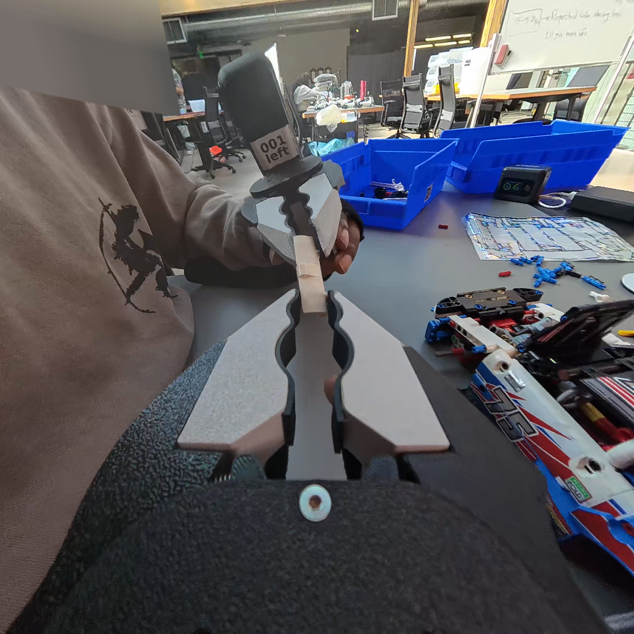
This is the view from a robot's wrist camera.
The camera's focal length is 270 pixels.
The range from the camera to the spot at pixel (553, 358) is 174 mm.
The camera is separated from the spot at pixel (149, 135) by 2829 mm.
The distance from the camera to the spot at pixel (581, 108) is 2642 mm.
